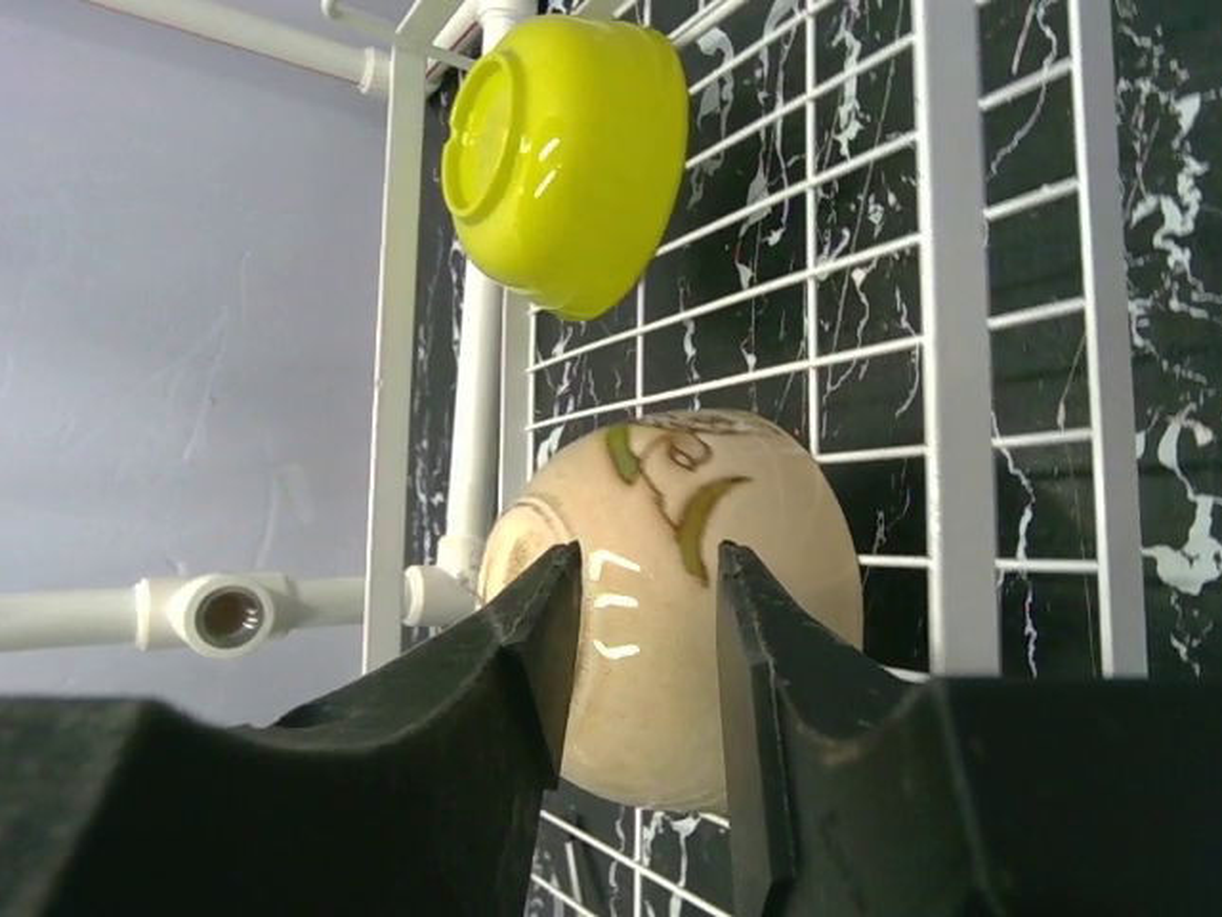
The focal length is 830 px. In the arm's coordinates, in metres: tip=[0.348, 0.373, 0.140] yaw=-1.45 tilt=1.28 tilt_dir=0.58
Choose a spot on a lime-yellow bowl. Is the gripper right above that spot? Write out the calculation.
Lime-yellow bowl: at (564, 153)
Going straight down, the gripper lands at: (1033, 573)
Offset right in the picture ≈ -0.099 m
Offset up in the picture ≈ 0.138 m
Picture right, in the arm's axes = (cos(yaw), sin(yaw)) = (cos(-1.45), sin(-1.45)) = (0.121, -0.993)
Picture up, in the arm's axes = (-sin(yaw), cos(yaw)) = (0.993, 0.121)
Move = offset right × picture right + offset up × picture up = -0.099 × (0.121, -0.993) + 0.138 × (0.993, 0.121) = (0.125, 0.115) m
Goal = tip + move = (0.348, 0.373) + (0.125, 0.115) = (0.473, 0.488) m
Distance to move = √(0.125² + 0.115²) = 0.170 m
Lined up (within 0.02 m)? 0.170 ≥ 0.02, so no
